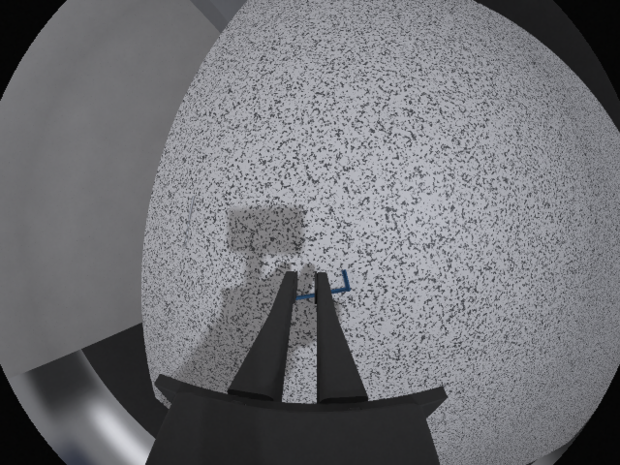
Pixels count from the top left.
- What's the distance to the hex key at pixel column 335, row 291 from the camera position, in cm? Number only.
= 17.5
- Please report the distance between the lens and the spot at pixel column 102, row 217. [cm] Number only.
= 31.6
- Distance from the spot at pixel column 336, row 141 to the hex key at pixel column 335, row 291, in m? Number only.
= 0.130
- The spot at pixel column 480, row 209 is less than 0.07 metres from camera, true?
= Nope
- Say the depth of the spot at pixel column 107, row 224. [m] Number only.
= 0.334
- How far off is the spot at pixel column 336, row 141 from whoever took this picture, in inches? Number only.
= 6.7
